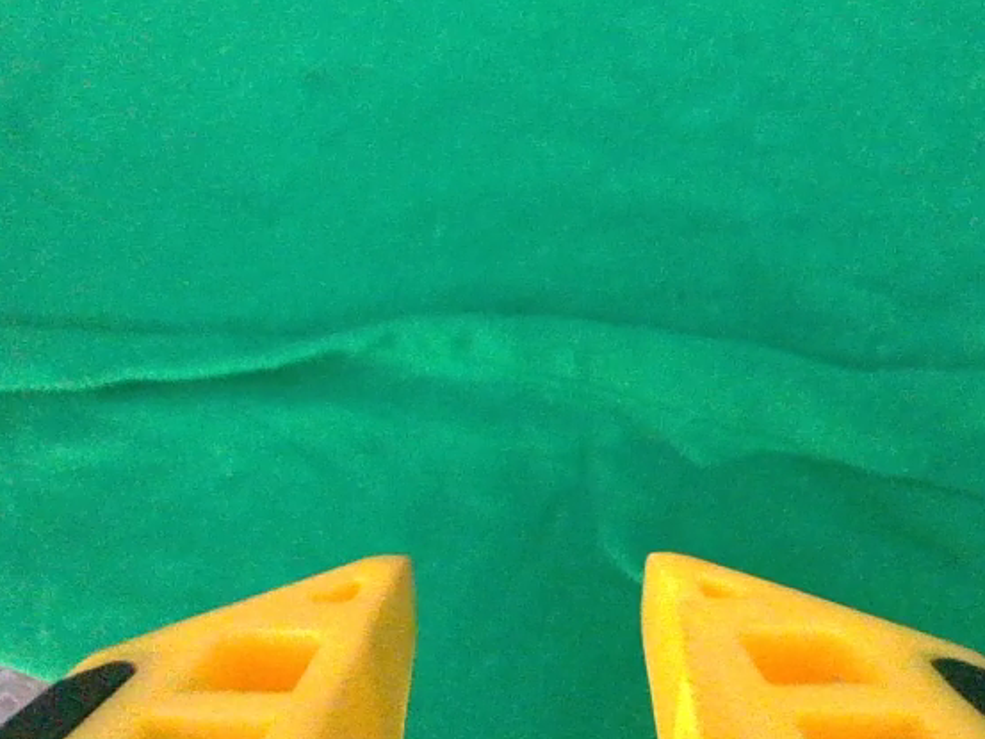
vertical gripper-frame offset to the green cloth at pixel <524, 250>, in inches?
Answer:
0.7 inches up
By how much should the gripper move forward to bring its tips level with the green cloth at pixel <524, 250>?
[a] 3.2 inches [b] 1.8 inches
Answer:
a
